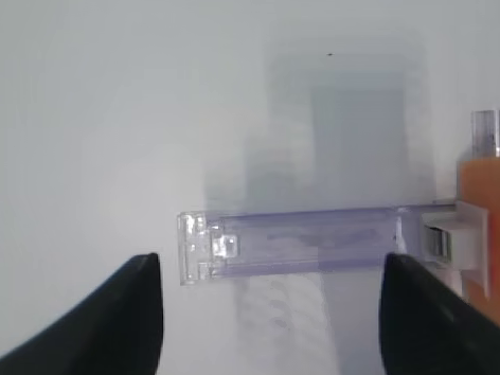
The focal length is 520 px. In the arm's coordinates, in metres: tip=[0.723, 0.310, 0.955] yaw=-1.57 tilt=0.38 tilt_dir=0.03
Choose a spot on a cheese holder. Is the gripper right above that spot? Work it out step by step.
Cheese holder: at (299, 243)
Spot straight below the gripper: (270, 207)
Offset right in the image ≈ 0.016 m
Offset up in the image ≈ -0.019 m
Image right, in the arm's axes = (cos(yaw), sin(yaw)) = (cos(-1.57), sin(-1.57)) = (0.001, -1.000)
Image up, in the arm's axes = (-sin(yaw), cos(yaw)) = (1.000, 0.001)
Move = offset right · image right + offset up · image up = 0.016 · (0.001, -1.000) + (-0.019) · (1.000, 0.001) = (-0.019, -0.016) m
Goal = tip + move = (0.723, 0.310) + (-0.019, -0.016) = (0.704, 0.294) m
Distance to move = √((-0.019)² + (-0.016)²) = 0.025 m
Lined up (within 0.02 m)? 0.025 ≥ 0.02, so no
